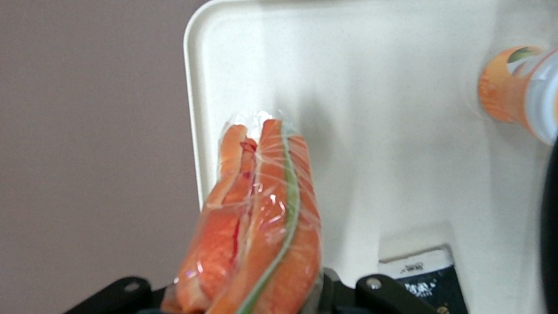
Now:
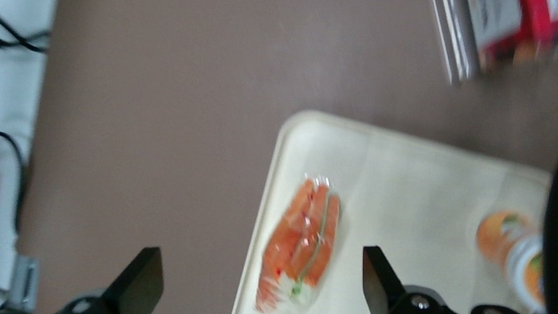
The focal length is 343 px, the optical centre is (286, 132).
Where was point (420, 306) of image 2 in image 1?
on the gripper
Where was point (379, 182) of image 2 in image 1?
[334, 66]
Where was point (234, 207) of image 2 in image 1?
[170, 158]
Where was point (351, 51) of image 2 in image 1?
out of view
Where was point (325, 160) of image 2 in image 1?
[257, 61]
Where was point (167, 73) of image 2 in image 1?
[26, 17]
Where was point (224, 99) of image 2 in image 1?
[108, 26]
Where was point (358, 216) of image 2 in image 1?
[322, 120]
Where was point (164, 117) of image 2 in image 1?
[47, 76]
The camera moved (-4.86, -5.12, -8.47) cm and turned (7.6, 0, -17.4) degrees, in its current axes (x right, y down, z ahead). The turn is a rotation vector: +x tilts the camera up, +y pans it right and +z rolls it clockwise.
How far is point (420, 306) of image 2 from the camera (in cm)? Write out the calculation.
Same point in image 1: it moves with the camera, so can't triangulate
Estimated depth ~ 9.2 cm
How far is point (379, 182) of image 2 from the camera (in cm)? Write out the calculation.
Same point in image 1: (334, 66)
Lens distortion: small
Without the rotation = (334, 66) rotated by (-7.6, 0, 17.4) degrees = (344, 129)
Parallax in y = 129 - 182 = -53 px
Pixels from centre = 129 - 132 = -3 px
Depth = (focal length * move down - pixels from centre * move ahead) / parallax = (343 * (-5.12) - (-3) * (-8.47)) / (-53) = (-1756.16 - 25.41) / (-53) = -1781.57 / (-53) = 33.6 cm
